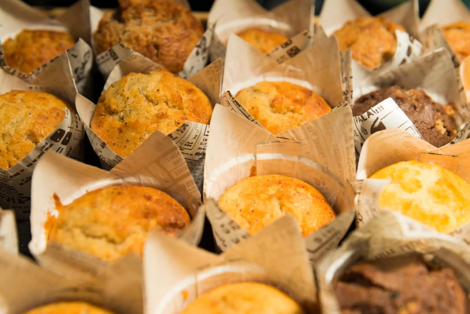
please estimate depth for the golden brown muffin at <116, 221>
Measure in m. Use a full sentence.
Along the camera's viewing axis, the golden brown muffin at <116, 221> is 0.269 meters out.
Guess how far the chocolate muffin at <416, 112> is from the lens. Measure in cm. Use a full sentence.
The chocolate muffin at <416, 112> appears at a camera distance of 34.7 centimeters.
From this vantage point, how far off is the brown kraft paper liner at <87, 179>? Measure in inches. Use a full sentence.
The depth of the brown kraft paper liner at <87, 179> is 11.6 inches.
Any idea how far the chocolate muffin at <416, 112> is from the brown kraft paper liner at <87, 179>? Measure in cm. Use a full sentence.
The brown kraft paper liner at <87, 179> lies at a distance from the chocolate muffin at <416, 112> of about 20.2 centimeters.
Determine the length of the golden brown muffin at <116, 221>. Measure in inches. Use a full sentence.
Based on the photo, the length of the golden brown muffin at <116, 221> is estimated at 2.6 inches.
